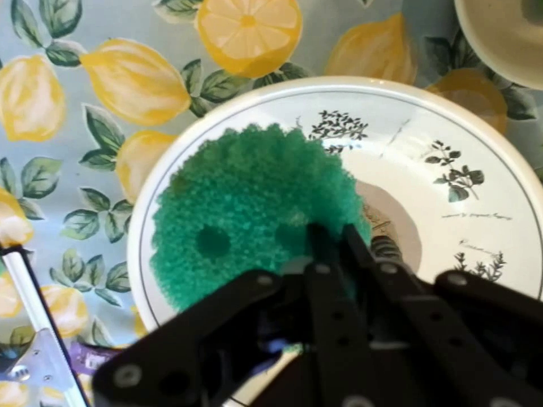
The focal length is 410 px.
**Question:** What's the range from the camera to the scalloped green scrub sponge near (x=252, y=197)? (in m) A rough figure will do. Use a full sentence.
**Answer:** The depth at the scalloped green scrub sponge near (x=252, y=197) is 0.16m.

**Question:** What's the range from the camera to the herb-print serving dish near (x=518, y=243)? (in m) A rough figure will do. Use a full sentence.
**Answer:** The depth at the herb-print serving dish near (x=518, y=243) is 0.32m.

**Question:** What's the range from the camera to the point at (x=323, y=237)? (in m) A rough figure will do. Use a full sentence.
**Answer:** The depth at the point at (x=323, y=237) is 0.15m.

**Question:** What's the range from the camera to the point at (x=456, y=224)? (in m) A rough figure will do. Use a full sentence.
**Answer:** The depth at the point at (x=456, y=224) is 0.35m.

